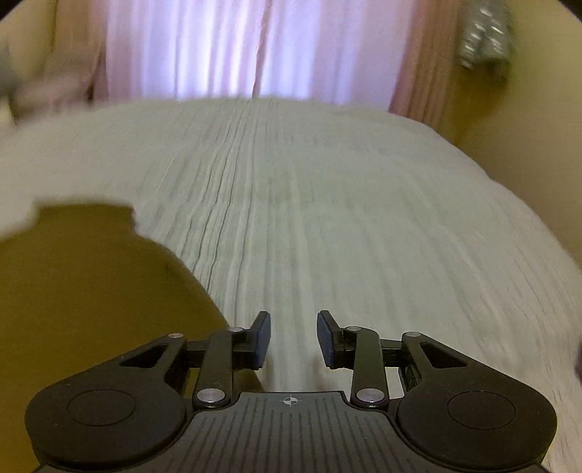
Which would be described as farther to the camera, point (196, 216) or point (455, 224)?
point (455, 224)

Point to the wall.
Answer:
(538, 127)

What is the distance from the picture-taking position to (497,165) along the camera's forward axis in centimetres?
135.2

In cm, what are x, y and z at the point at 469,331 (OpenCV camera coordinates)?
(16.6, 7.5, 20.8)

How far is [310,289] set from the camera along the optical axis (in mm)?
228

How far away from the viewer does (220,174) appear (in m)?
0.369

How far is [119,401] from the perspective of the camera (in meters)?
0.048

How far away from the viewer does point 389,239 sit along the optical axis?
0.297 m

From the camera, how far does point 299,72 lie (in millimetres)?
1292

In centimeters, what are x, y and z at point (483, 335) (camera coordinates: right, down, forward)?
(18.4, 8.0, 20.5)

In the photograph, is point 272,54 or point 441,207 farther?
point 272,54

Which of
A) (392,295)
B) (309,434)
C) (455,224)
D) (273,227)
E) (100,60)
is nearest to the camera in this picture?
(309,434)

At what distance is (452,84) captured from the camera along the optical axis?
49.77 inches

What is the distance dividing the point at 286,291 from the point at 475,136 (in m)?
2.002

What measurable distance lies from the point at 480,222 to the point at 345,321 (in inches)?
12.81

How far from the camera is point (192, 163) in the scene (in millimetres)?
391

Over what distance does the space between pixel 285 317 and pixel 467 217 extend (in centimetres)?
34.7

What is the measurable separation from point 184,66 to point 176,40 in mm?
176
